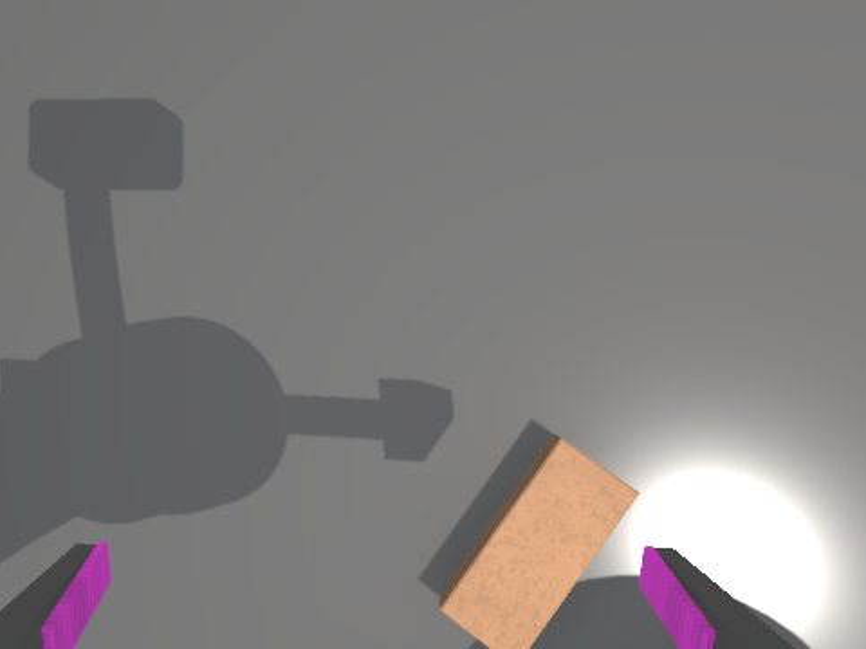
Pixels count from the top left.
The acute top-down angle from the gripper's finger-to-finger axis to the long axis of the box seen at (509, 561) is 55°.
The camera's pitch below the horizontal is 85°.
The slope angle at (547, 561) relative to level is 0°.
